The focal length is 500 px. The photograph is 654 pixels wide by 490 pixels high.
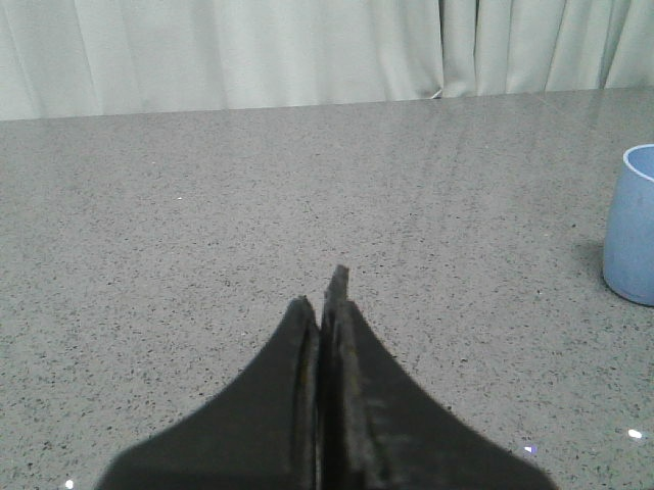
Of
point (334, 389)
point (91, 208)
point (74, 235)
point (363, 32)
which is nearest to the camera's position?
point (334, 389)

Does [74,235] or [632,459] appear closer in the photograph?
[632,459]

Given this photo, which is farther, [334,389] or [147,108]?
[147,108]

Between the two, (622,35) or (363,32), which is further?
(622,35)

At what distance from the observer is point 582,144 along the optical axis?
25.52 inches

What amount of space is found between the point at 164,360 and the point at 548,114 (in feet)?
2.109

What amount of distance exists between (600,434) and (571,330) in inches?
3.42

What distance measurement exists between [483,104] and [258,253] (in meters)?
0.502

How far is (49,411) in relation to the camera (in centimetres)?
30.9

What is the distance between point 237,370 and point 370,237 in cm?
18.8

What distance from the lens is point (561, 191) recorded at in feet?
1.780

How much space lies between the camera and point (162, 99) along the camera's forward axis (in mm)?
753

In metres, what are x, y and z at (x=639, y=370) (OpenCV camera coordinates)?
(0.205, 0.097, 0.333)

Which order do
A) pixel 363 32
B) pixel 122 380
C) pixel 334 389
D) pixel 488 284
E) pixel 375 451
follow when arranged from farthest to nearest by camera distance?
pixel 363 32 > pixel 488 284 > pixel 122 380 > pixel 334 389 > pixel 375 451

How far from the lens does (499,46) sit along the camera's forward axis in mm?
784

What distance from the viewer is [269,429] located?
0.066 meters

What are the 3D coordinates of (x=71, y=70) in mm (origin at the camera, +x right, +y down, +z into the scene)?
(-363, -214, 715)

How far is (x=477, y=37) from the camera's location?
0.775m

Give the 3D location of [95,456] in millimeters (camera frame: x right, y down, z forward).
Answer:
(-130, 132, 283)

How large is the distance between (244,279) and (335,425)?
1.112ft

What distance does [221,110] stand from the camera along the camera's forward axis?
2.534 feet

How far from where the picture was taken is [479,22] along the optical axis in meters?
0.764

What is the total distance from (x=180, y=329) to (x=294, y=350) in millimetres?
300
